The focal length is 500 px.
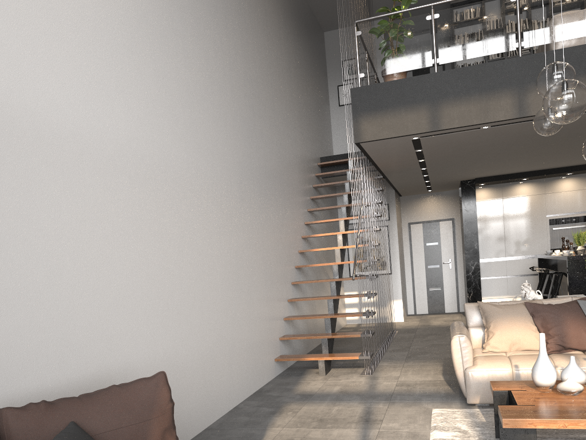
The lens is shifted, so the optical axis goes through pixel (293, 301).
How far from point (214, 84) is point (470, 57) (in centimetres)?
269

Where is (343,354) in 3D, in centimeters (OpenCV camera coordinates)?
(61, 64, 603)

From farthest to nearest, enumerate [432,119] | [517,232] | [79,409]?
[517,232] → [432,119] → [79,409]

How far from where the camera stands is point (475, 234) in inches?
372

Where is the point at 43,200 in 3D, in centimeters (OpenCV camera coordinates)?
(-137, -56, 275)

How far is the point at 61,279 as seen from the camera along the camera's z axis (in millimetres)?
2843

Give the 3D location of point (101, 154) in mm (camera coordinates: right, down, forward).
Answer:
(-1242, -947, 3239)

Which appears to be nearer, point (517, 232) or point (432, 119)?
point (432, 119)

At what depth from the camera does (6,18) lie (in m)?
2.58

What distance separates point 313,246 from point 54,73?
225 inches

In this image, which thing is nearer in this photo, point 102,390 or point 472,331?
point 102,390

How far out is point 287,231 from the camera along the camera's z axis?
6.98 m

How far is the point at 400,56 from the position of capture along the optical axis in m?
5.47

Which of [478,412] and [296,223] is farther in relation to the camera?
[296,223]

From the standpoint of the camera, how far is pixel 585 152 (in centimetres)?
328

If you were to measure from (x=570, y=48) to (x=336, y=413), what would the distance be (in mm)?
4233

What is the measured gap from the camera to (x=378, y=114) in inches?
217

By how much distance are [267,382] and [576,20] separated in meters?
4.94

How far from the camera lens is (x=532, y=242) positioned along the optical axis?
9.49 metres

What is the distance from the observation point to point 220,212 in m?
4.91

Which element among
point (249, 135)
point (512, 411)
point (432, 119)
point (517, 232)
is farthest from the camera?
point (517, 232)

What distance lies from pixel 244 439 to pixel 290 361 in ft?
9.16

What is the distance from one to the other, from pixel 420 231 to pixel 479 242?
1583 mm
